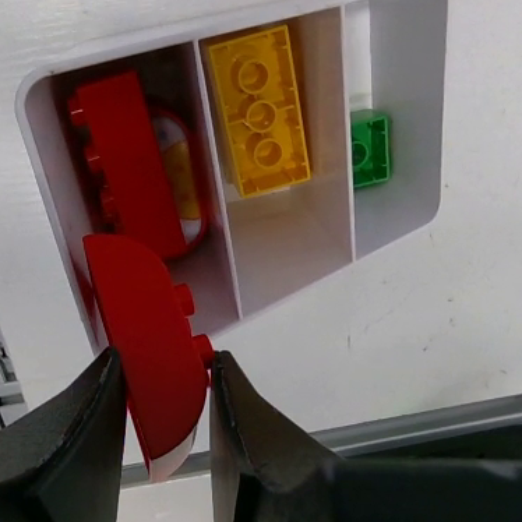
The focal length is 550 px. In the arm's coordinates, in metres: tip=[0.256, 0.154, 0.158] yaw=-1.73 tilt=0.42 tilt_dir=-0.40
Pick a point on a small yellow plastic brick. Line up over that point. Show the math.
Small yellow plastic brick: at (253, 67)
Spot straight below the gripper: (169, 358)
Offset right in the image ≈ 0.039 m
Offset up in the image ≈ 0.065 m
Image right, in the arm's axes = (cos(yaw), sin(yaw)) = (cos(-1.73), sin(-1.73)) = (-0.159, -0.987)
Image up, in the arm's axes = (-sin(yaw), cos(yaw)) = (0.987, -0.159)
Move = offset right * image right + offset up * image up = 0.039 * (-0.159, -0.987) + 0.065 * (0.987, -0.159) = (0.058, -0.049) m
Goal = tip + move = (0.256, 0.154) + (0.058, -0.049) = (0.314, 0.105) m
Length of the move = sqrt(0.058^2 + (-0.049)^2) = 0.076 m
Lined up already (within 0.02 m)? 0.076 >= 0.02, so no
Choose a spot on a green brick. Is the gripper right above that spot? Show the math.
Green brick: at (370, 126)
Spot straight below the gripper: (169, 358)
Offset right in the image ≈ 0.102 m
Offset up in the image ≈ 0.038 m
Image right, in the arm's axes = (cos(yaw), sin(yaw)) = (cos(-1.73), sin(-1.73)) = (-0.159, -0.987)
Image up, in the arm's axes = (-sin(yaw), cos(yaw)) = (0.987, -0.159)
Move = offset right * image right + offset up * image up = 0.102 * (-0.159, -0.987) + 0.038 * (0.987, -0.159) = (0.021, -0.107) m
Goal = tip + move = (0.256, 0.154) + (0.021, -0.107) = (0.277, 0.047) m
Length of the move = sqrt(0.021^2 + (-0.107)^2) = 0.109 m
Lined up (within 0.02 m)? 0.109 >= 0.02, so no
